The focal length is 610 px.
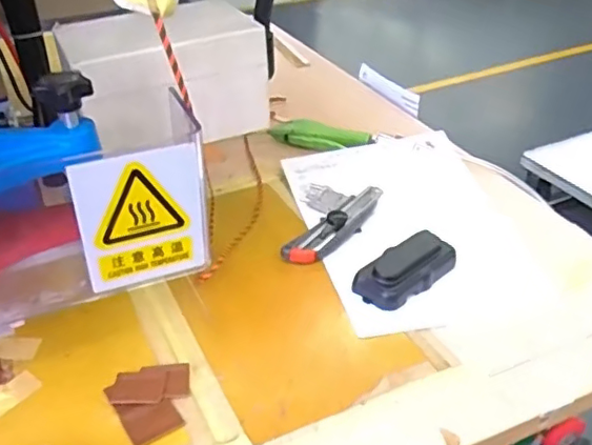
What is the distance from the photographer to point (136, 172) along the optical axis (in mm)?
374

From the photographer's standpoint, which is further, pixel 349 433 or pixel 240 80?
pixel 240 80

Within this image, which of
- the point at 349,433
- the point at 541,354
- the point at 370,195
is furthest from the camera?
the point at 370,195

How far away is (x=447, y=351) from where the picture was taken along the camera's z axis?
0.508 meters

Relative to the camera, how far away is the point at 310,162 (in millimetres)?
741

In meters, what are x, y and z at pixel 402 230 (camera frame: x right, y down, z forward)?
(0.112, 0.009, 0.652)

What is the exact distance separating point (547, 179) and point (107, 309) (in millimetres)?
1865

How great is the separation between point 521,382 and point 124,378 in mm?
310

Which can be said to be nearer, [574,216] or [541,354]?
[541,354]

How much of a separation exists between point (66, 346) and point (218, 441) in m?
0.161

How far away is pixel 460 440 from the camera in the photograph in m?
0.442

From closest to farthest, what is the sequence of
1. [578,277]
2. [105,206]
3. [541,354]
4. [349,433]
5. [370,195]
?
[105,206]
[349,433]
[541,354]
[578,277]
[370,195]

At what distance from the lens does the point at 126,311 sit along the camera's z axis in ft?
1.688

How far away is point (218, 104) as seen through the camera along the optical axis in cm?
51.5

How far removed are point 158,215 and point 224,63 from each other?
6.45 inches

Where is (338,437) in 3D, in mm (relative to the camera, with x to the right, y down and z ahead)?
(30, 156, 438)

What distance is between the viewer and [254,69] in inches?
20.40

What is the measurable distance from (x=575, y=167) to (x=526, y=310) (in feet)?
5.524

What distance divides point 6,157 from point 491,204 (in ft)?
1.670

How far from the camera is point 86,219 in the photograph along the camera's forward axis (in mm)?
374

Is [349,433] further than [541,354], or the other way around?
[541,354]

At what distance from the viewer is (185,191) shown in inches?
15.67

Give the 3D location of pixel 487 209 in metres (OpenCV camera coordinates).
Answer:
(0.211, -0.013, 0.687)
